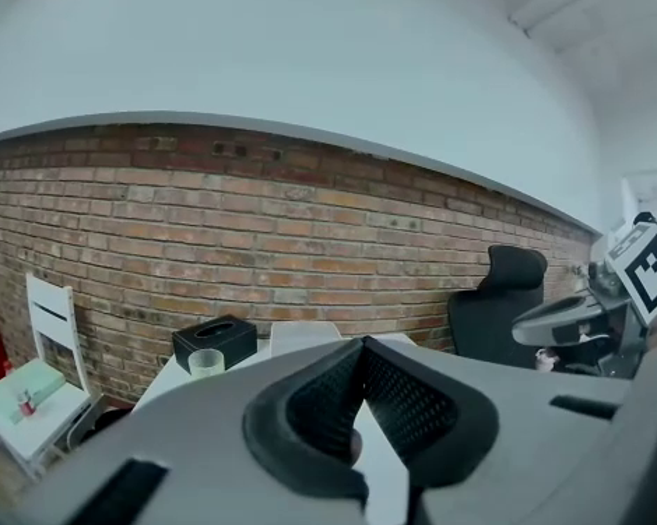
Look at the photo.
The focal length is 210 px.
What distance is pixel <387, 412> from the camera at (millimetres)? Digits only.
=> 88
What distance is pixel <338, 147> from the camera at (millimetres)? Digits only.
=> 659
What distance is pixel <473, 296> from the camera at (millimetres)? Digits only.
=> 657
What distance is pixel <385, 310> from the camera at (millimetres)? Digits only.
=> 791
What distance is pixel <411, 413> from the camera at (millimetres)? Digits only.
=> 73
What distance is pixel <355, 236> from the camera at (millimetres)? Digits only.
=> 722
